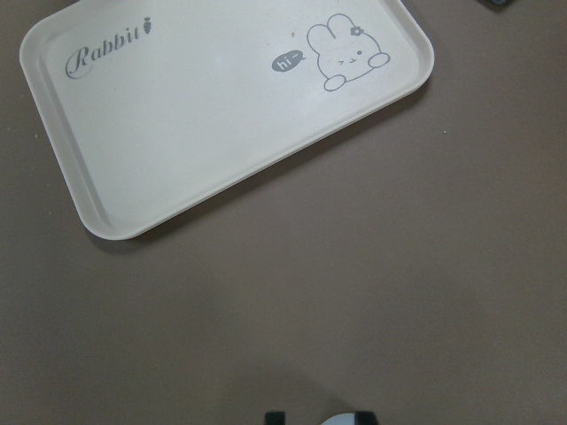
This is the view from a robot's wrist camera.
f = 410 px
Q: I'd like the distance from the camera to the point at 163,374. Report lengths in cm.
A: 29.3 centimetres
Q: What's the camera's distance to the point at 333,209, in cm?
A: 31.1 centimetres
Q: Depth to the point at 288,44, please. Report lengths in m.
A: 0.348 metres
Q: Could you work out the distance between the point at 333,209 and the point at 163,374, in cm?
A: 17.2 centimetres
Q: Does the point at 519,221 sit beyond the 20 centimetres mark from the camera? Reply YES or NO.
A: YES
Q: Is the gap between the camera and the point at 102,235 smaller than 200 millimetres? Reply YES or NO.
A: NO
